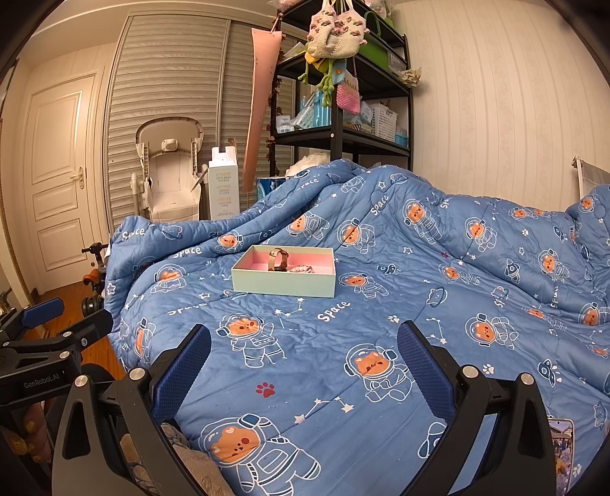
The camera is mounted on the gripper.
What's the 3D distance the spot at pixel <353, 297> to the spot at pixel <484, 361> (cm)? Format: JSON

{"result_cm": 26.6}

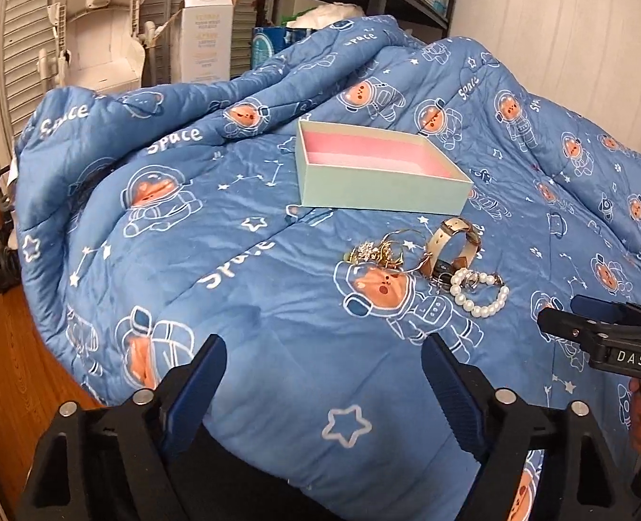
What's the 3D distance the spot at pixel <191, 474> to the spot at pixel <466, 189> (cm)? Format: JSON

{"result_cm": 37.7}

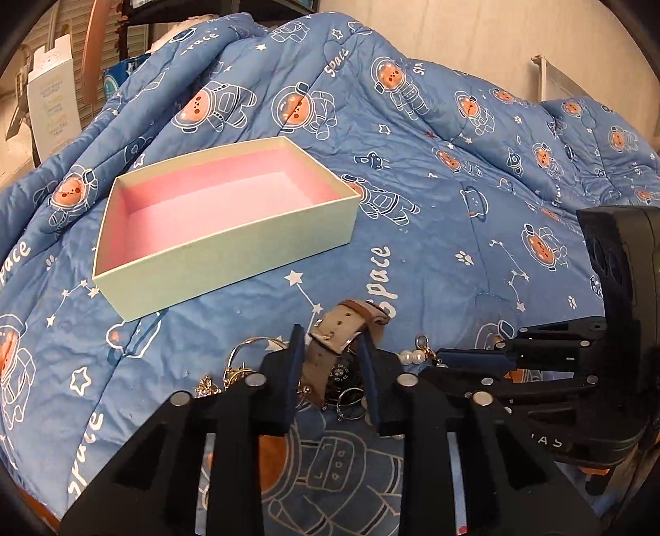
What's the 3D distance the spot at pixel <432, 359> to the spot at pixel <319, 178> (cm)? Format: JSON

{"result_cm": 18.0}

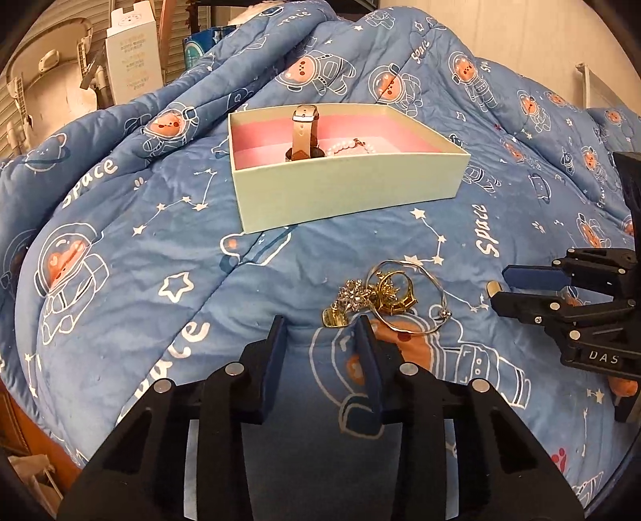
What's the 3D distance the spot at pixel <366, 219> to the spot at pixel <280, 77> (cm)? Format: JSON

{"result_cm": 26.0}

